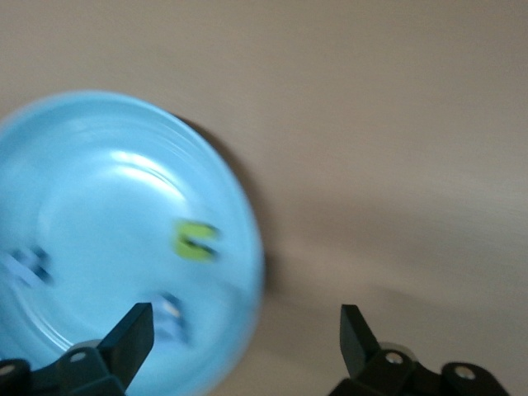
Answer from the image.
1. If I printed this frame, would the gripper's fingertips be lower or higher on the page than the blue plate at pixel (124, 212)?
Lower.
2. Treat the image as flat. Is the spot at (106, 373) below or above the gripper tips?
Below.
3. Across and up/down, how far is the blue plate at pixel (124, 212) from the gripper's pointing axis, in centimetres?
8.3 centimetres to the left, 5.1 centimetres up.
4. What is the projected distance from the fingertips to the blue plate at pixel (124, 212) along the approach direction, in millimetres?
48 millimetres.
